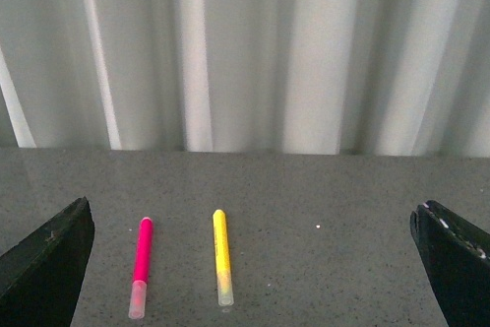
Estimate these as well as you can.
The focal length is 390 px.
What three-part shift, in the hand's frame, reaches the pink pen at <146, 236>?
0.092m to the left, 0.284m down and 0.264m forward

